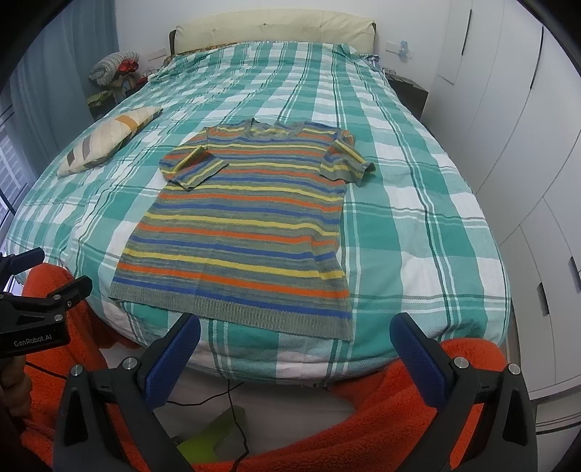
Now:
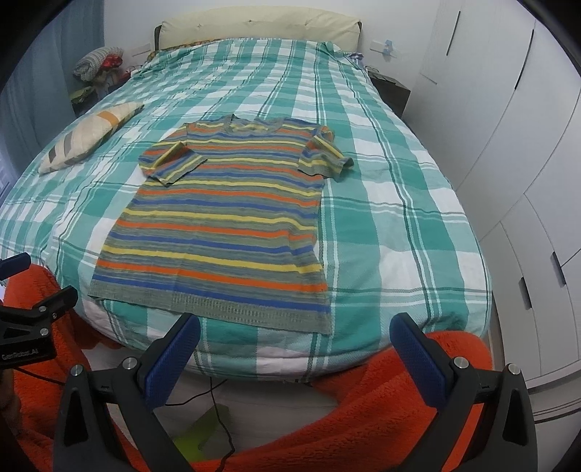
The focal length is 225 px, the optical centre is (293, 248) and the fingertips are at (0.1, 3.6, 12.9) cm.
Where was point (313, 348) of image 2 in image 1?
[334, 353]
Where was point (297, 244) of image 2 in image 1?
[320, 250]
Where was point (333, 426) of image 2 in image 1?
[349, 432]
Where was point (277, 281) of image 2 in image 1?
[299, 287]
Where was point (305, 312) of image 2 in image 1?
[326, 318]
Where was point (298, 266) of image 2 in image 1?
[321, 272]
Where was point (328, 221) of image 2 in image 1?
[350, 227]
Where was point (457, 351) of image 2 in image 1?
[472, 357]
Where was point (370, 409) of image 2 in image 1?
[387, 415]
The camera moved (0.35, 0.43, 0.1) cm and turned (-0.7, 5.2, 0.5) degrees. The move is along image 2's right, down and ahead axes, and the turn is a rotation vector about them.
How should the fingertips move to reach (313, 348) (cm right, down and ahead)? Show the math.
In image 1: (334, 353)
Lens distortion: small
With the camera's turn undone = (334, 353) rotated by (0.7, -5.2, -0.5) degrees = (314, 348)
Disparity in x = 314 − 313 = 1 px, too small to triangulate
Depth by eye ≈ 27.9 cm
Right of the camera ≈ 2.7 cm
Down from the camera ≈ 13.3 cm
From the fingertips = (right, down, depth) − fingertips = (2.7, 13.3, 27.9) − (0.1, 3.6, 12.9) = (2.6, 9.7, 15.0) cm
Is that point where the fingertips would close? no
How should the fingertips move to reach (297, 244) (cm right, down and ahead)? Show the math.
In image 1: (320, 250)
Lens distortion: small
With the camera's turn undone = (320, 250) rotated by (0.7, -5.2, -0.5) degrees = (299, 247)
Disparity in y = 247 − 244 = 3 px, too small to triangulate
Depth by eye ≈ 31.2 cm
Right of the camera = (x − centre x) × depth / focal length = (297 − 293) × 31.2 / 225 = 0.6 cm
Down from the camera = (y − centre y) × depth / focal length = (244 − 248) × 31.2 / 225 = -0.6 cm
From the fingertips = (right, down, depth) − fingertips = (0.6, -0.6, 31.2) − (0.1, 3.6, 12.9) = (0.5, -4.2, 18.3) cm
Is that point where the fingertips would close? no
